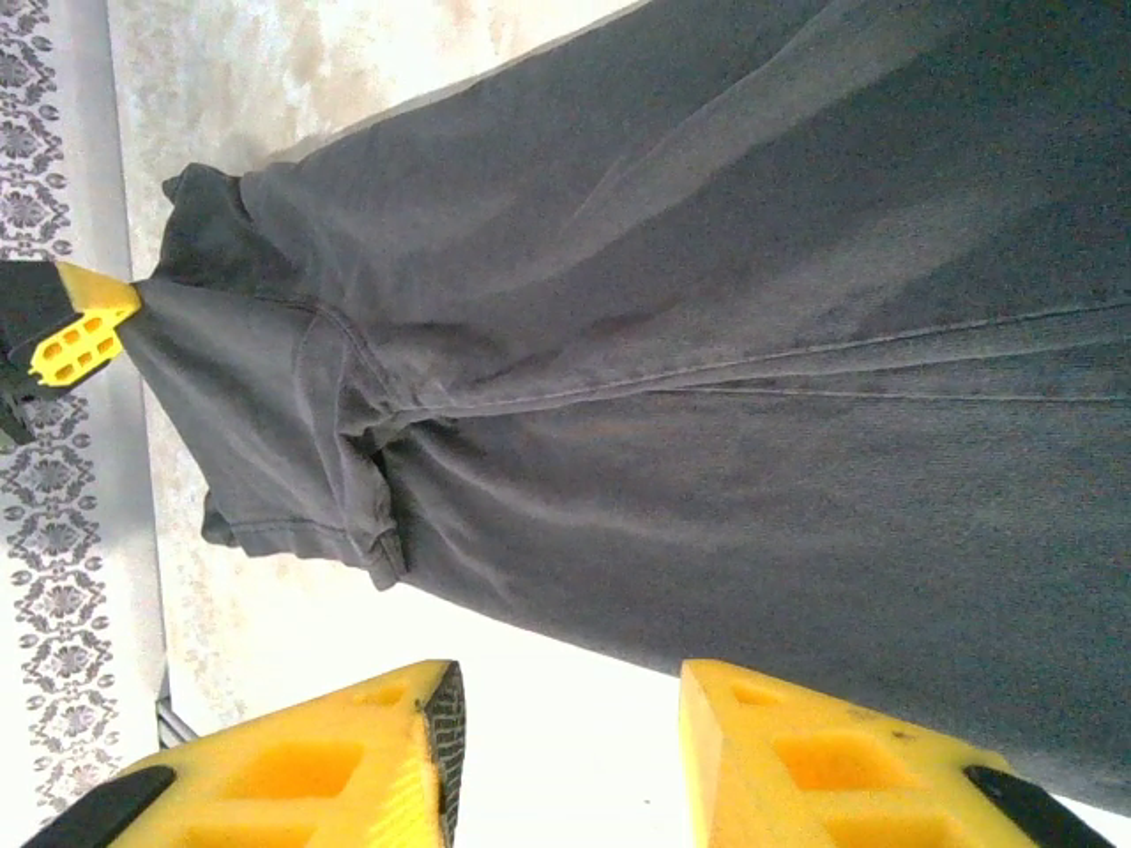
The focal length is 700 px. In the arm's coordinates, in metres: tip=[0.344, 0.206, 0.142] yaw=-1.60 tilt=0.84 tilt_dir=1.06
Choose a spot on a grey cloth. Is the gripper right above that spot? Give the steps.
Grey cloth: pixel (700, 336)
Spot straight below the gripper: (910, 528)
Offset right in the image ≈ -0.066 m
Offset up in the image ≈ 0.053 m
Image right, in the arm's axes = (cos(yaw), sin(yaw)) = (cos(-1.60), sin(-1.60)) = (-0.029, -1.000)
Image up, in the arm's axes = (-sin(yaw), cos(yaw)) = (1.000, -0.029)
Move = offset right × image right + offset up × image up = -0.066 × (-0.029, -1.000) + 0.053 × (1.000, -0.029) = (0.055, 0.064) m
Target = tip + move = (0.344, 0.206) + (0.055, 0.064) = (0.399, 0.270) m
Distance to move = √(0.055² + 0.064²) = 0.084 m
Lined up (within 0.02 m)? 0.084 ≥ 0.02, so no
